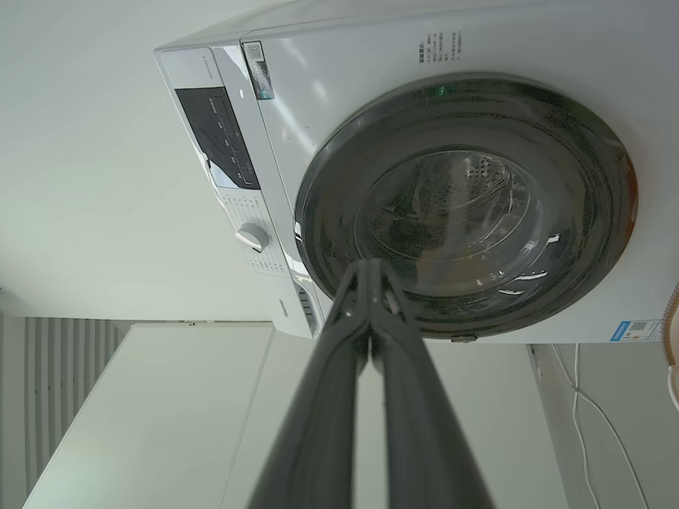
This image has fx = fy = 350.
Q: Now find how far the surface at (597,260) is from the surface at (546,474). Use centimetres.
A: about 105.8 centimetres
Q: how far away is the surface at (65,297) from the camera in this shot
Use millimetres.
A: about 1781 millimetres
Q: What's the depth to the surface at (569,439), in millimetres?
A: about 1176 millimetres
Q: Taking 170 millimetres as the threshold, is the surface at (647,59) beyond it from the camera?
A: yes
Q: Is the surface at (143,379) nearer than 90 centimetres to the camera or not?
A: no
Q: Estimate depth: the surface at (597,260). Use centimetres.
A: about 49.3 centimetres
